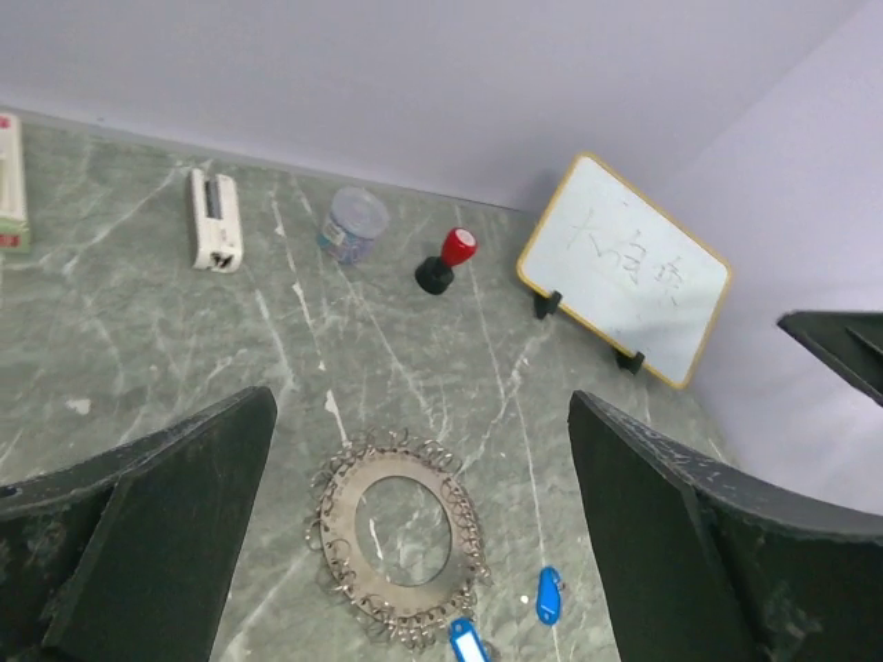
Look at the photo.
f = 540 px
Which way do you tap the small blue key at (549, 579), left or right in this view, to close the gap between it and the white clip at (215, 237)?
Left.
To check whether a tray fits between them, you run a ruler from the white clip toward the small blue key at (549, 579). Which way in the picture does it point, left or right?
Right.
